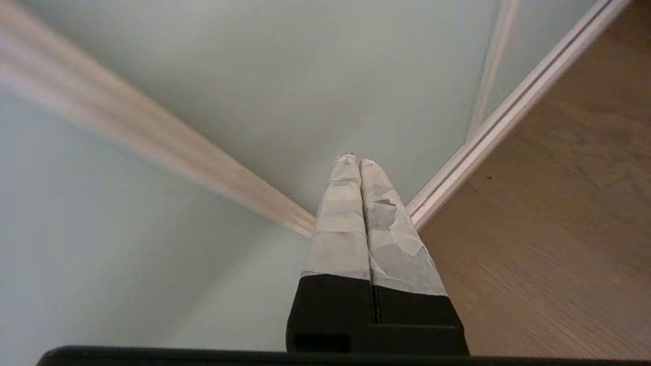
does point [464, 168] exceed 2000 millimeters in distance from the camera
Write 1 for yes and 0 for no.
0
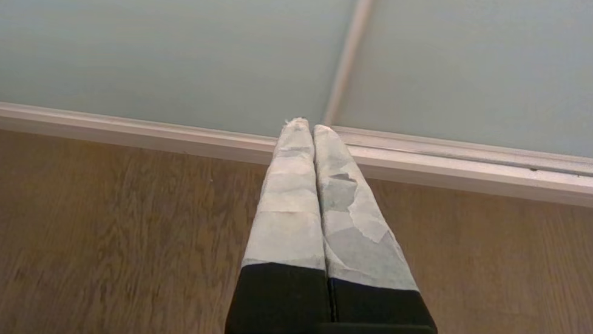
does point [31, 184] exceed 2000 millimeters in distance from the camera
Write 1 for yes and 0 for no.
0
